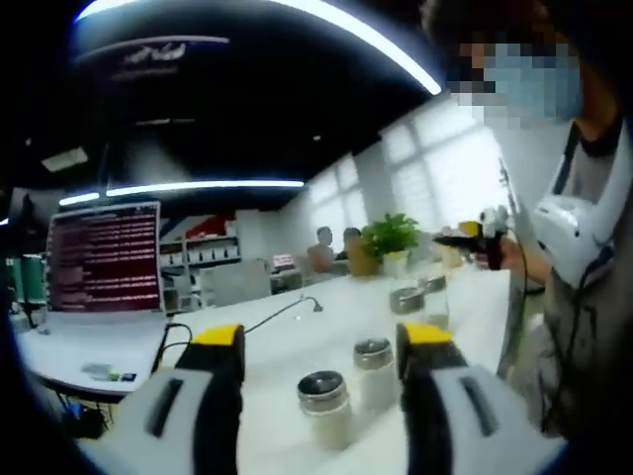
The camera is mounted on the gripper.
**What's the camera's distance to the white table at [298, 337]? No need to be exact.**
0.5 m

**What's the camera's distance to pixel [364, 81]? No need to be exact.**
2.0 m

**What's the camera's distance to pixel [155, 157]? No need to be exact.**
2.2 m

**What's the camera's distance to pixel [150, 245]? No need to be exact.**
0.3 m

